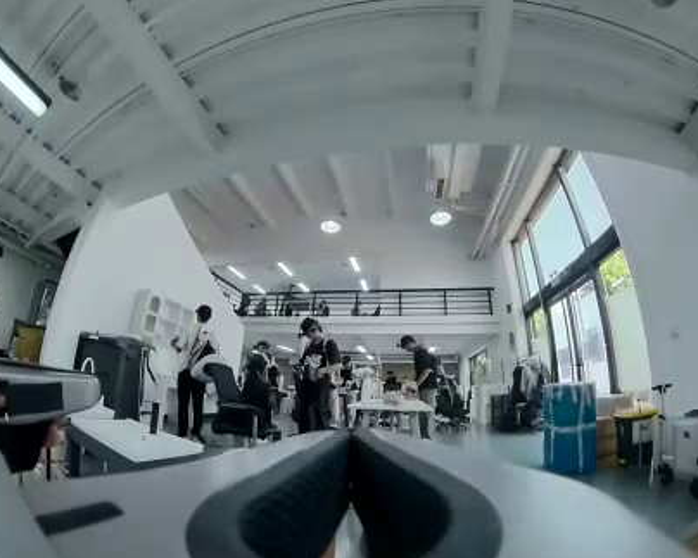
Q: Point [396, 75] or point [351, 237]: which one is farther away from the camera?
A: That would be point [351, 237].
Q: Please report the distance between the lens and point [123, 304]. A rough figure will do.
A: The depth is 10 ft.
Q: How do point [479, 218] and point [415, 408] compare, which is closer to the camera?
A: Point [415, 408] is closer.
Q: Say whether point [588, 232] sits closer to the lens than point [486, 322] does.
A: yes
Q: How far is point [351, 237] from point [123, 304]? A rough figure will do.
A: It's about 18 ft.
